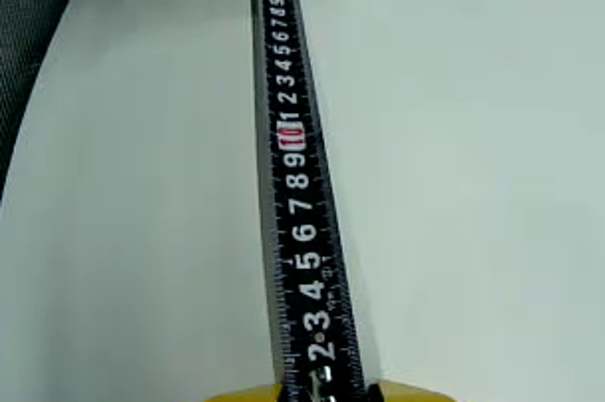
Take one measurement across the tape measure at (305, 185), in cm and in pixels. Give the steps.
Real span ≈ 2.4 cm
Edges: (264, 192), (329, 181)
Apparent span = sqrt((329 - 264)^2 + (192 - 181)^2) = 66 px
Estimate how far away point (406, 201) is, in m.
0.157
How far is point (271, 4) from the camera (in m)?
0.202
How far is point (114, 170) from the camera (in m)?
0.172
